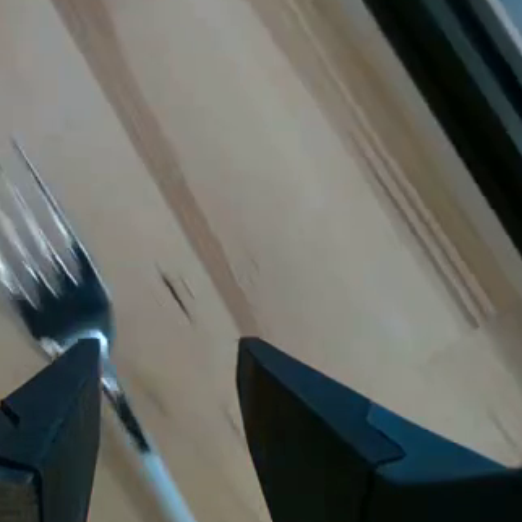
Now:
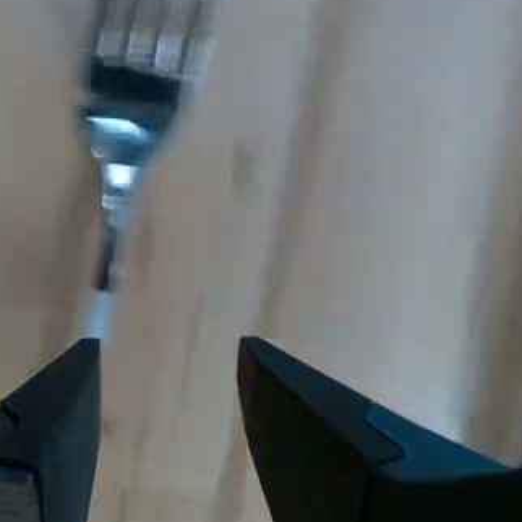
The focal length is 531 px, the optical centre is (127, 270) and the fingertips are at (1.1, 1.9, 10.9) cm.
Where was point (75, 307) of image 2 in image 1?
[136, 477]
